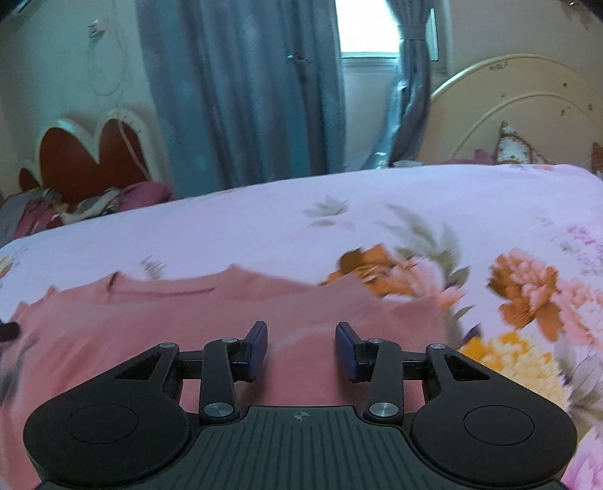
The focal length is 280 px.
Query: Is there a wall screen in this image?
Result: No
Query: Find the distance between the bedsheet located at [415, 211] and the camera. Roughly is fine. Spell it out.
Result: Thirty-two centimetres
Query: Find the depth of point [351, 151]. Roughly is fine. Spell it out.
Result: One hundred seventeen centimetres
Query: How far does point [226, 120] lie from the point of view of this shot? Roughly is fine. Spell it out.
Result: One hundred six centimetres
